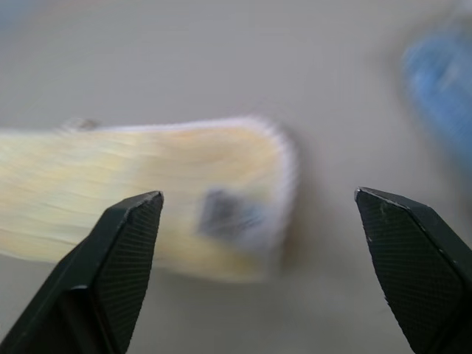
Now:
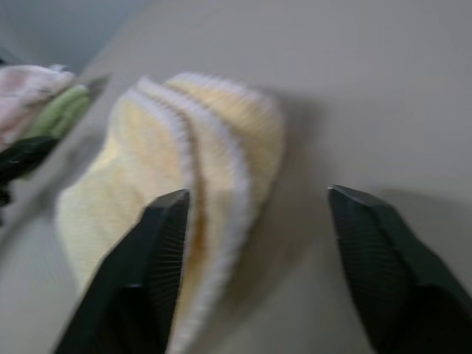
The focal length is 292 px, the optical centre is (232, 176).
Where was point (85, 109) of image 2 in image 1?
out of view
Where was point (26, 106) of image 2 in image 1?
out of view
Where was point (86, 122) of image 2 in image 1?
out of view
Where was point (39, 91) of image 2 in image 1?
out of view
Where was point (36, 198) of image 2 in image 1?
out of view
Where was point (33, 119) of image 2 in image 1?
out of view
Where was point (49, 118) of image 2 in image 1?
out of view
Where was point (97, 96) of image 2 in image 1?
out of view
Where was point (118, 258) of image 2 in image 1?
on the gripper
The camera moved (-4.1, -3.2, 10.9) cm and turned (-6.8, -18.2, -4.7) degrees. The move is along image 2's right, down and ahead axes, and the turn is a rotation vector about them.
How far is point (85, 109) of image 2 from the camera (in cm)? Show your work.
In image 1: out of view, so can't triangulate
Depth by eye ≈ 41.9 cm
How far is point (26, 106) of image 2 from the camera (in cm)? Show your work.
In image 1: out of view, so can't triangulate
Depth by eye ≈ 41.5 cm
